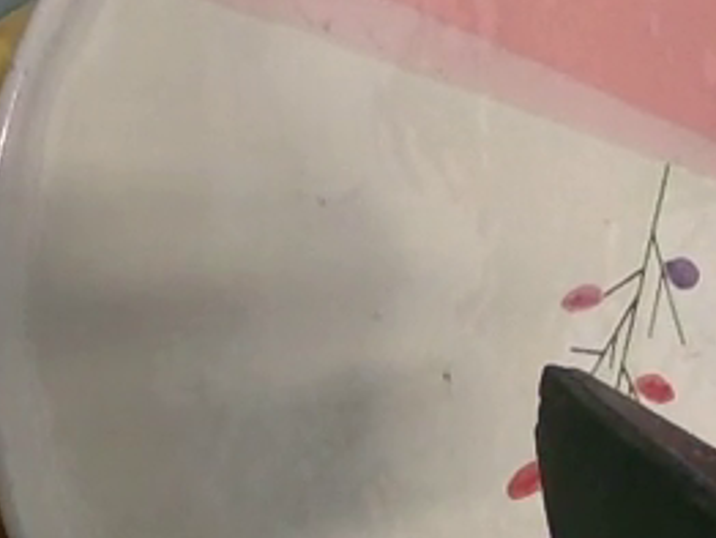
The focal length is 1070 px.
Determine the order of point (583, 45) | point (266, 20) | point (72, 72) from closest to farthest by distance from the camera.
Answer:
point (72, 72)
point (266, 20)
point (583, 45)

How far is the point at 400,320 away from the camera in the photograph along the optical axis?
0.200m

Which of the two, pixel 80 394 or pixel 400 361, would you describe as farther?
pixel 400 361

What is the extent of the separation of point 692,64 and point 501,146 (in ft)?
0.196

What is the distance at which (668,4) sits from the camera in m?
0.237

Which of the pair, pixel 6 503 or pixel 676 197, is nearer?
pixel 6 503

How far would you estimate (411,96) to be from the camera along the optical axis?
0.197m

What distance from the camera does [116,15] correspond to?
0.159 meters

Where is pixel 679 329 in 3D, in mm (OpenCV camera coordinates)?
(73, 14, 251)

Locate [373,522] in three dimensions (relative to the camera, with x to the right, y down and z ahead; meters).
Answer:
(0.002, 0.047, 0.201)

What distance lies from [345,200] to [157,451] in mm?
55

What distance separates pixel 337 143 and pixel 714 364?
0.122 metres

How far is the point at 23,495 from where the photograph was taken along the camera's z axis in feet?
0.515

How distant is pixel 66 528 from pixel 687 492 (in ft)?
0.326

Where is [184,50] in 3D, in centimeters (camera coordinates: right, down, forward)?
(-2.8, -3.5, 16.7)

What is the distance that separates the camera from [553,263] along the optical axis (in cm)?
22.4

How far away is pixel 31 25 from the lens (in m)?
0.150

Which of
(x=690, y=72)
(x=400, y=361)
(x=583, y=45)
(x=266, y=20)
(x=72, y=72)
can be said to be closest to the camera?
(x=72, y=72)

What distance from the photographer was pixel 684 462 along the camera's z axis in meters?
0.108

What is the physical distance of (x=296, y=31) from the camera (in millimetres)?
180

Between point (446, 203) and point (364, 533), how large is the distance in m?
0.064

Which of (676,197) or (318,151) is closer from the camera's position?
(318,151)

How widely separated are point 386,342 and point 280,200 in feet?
0.117
